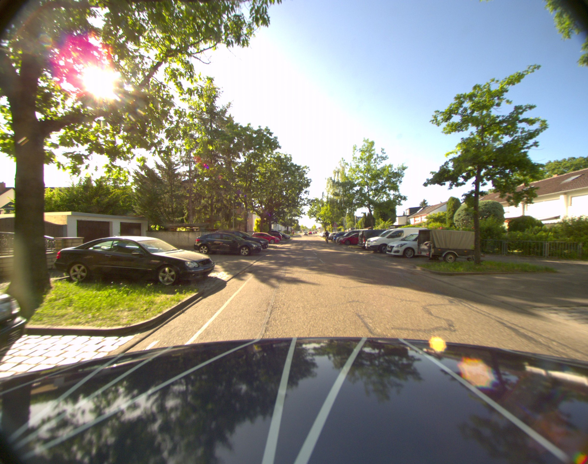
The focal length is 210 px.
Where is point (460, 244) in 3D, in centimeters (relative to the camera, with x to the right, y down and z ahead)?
(792, 51, 988)

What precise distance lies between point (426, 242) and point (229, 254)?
12441 mm

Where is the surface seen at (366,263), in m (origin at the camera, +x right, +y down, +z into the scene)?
(3.72, 1.51, 10.79)

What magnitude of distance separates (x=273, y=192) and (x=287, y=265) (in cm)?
1897

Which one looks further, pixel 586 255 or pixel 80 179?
pixel 586 255

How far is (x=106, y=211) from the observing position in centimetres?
2338

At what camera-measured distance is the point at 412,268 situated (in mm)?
9365

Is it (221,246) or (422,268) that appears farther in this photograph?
(221,246)

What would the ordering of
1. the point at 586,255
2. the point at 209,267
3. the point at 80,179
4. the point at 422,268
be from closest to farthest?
1. the point at 80,179
2. the point at 209,267
3. the point at 422,268
4. the point at 586,255

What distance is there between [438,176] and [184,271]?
10.0m

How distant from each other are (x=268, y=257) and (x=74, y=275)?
369 inches

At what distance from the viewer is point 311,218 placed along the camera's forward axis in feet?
235

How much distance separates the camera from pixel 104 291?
5522mm

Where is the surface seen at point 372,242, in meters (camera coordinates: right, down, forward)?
(5.56, 0.57, 14.92)

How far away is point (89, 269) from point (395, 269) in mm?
10990

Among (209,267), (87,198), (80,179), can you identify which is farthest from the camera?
(87,198)

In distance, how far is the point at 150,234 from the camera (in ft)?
61.7

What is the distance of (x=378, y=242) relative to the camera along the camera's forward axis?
1474 cm

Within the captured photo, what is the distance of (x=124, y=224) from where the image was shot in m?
16.7

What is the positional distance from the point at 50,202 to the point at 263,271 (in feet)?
71.5

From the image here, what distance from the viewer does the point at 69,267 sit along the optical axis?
6042mm

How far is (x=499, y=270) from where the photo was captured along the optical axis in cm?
776

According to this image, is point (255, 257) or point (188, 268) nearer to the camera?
point (188, 268)
